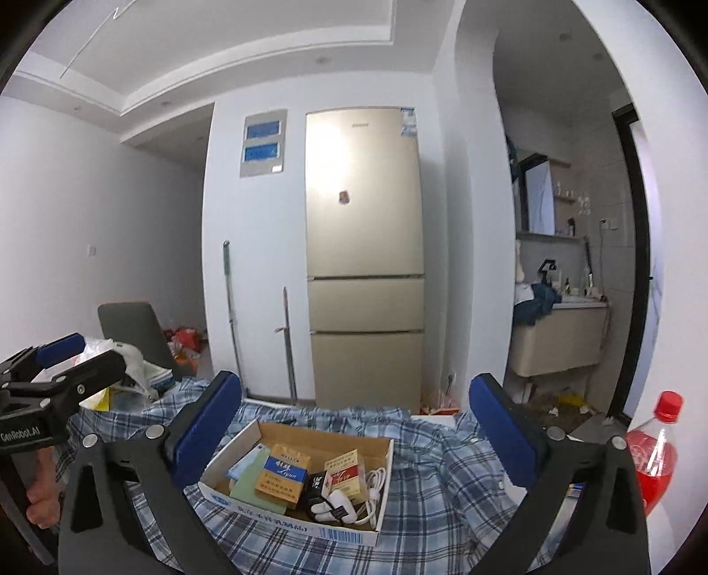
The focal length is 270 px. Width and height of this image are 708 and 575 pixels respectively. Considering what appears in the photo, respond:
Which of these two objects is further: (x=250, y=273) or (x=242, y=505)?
(x=250, y=273)

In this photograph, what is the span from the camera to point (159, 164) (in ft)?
7.74

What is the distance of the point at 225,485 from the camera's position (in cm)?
28.8

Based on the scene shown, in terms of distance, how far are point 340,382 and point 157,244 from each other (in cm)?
274.6

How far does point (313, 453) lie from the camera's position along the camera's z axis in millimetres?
392

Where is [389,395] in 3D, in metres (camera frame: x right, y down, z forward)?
(0.175, 0.480, 1.243)

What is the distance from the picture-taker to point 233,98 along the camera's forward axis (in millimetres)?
1574

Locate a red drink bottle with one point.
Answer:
(654, 455)

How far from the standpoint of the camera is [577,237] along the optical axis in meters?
1.49

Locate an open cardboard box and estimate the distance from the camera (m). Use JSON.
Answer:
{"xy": [385, 477], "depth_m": 0.308}

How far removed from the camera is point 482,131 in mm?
1104

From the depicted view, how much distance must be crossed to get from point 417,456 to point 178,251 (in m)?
3.51

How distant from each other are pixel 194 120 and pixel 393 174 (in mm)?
2097

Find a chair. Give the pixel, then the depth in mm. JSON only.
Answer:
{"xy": [132, 329], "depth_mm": 842}

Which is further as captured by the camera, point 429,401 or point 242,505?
point 429,401

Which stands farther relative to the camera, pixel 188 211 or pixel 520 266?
pixel 188 211

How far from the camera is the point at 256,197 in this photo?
1667 mm

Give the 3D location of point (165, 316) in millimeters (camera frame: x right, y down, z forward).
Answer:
(-2249, 258, 2704)

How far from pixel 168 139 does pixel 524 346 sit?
3562 millimetres

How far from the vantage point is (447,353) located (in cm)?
164.8
